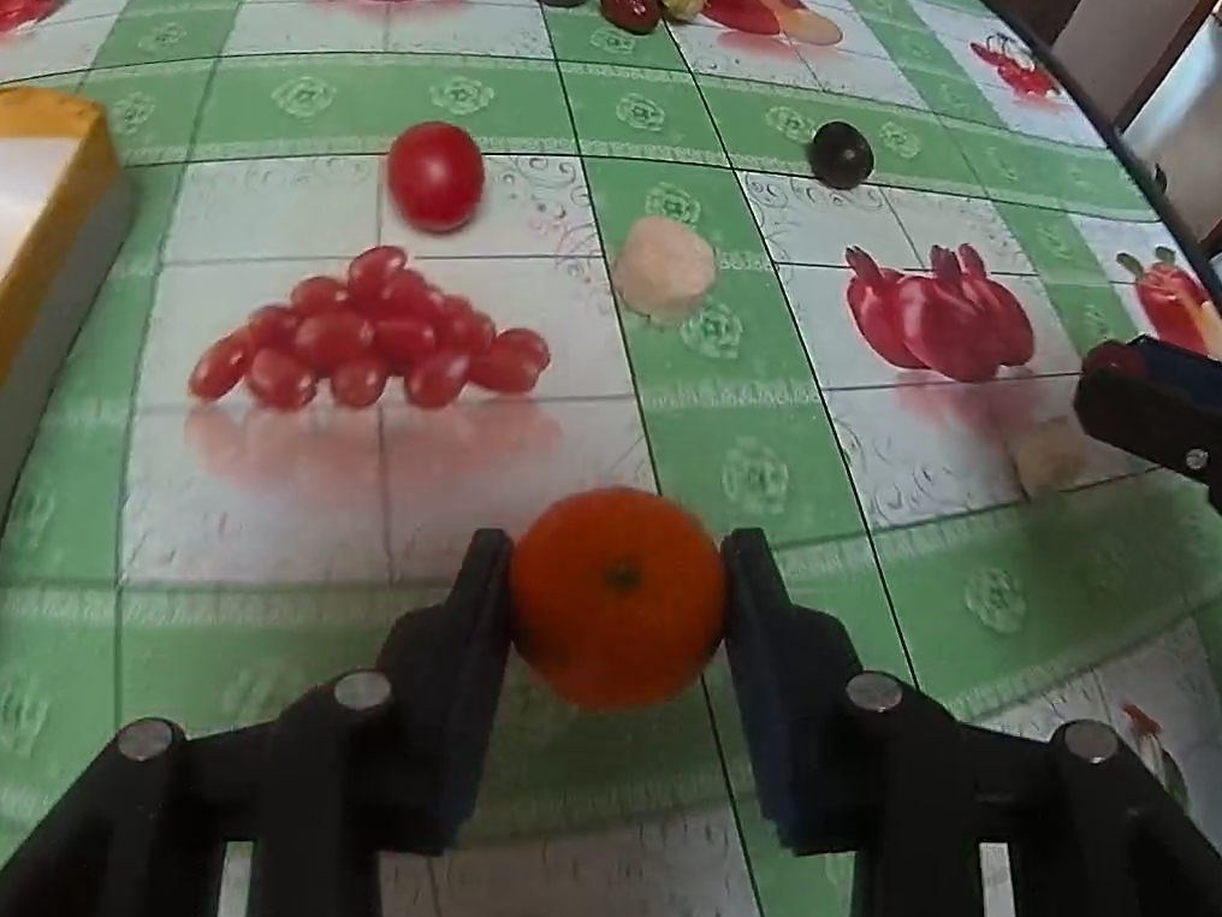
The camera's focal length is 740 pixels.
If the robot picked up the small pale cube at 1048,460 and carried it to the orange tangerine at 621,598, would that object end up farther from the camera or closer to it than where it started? closer
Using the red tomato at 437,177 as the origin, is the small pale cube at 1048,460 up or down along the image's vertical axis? down
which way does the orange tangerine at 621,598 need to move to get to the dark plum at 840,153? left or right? right
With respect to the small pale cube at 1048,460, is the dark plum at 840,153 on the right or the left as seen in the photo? left
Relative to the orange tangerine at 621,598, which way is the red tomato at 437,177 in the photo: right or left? left
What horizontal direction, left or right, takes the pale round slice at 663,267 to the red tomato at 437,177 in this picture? left
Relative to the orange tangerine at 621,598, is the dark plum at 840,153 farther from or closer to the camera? farther
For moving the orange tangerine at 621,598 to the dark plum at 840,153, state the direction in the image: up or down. up
